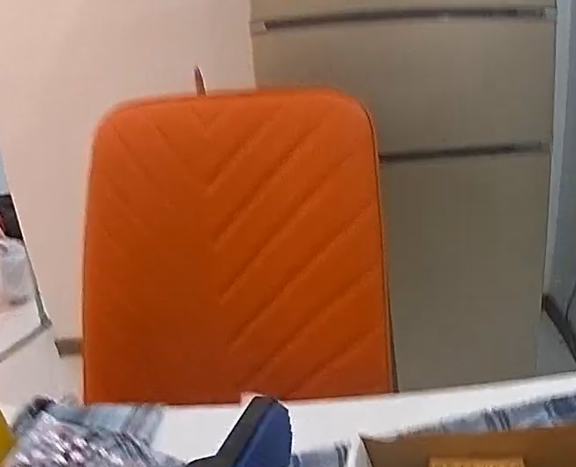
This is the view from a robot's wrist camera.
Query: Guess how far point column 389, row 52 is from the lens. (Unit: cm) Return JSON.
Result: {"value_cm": 83.6}
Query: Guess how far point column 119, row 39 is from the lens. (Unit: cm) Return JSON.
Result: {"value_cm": 134.7}
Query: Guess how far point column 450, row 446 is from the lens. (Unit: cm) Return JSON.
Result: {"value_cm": 25.7}
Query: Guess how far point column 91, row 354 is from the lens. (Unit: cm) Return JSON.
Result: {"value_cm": 63.0}
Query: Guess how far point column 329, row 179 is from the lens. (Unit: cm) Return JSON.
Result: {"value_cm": 49.1}
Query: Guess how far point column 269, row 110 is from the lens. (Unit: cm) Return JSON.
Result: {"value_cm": 51.1}
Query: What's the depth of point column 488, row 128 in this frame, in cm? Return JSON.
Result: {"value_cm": 87.0}
